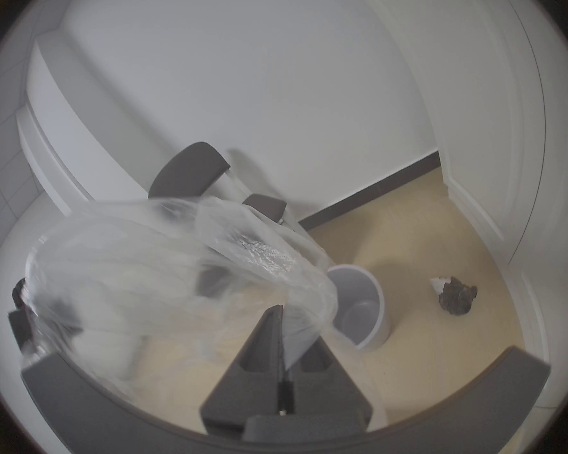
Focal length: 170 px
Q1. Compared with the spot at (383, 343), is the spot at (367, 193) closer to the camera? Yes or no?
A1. no

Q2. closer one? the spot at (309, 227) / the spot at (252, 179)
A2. spot at (252, 179)

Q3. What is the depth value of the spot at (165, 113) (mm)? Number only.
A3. 609

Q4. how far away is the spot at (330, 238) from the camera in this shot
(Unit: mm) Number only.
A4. 860

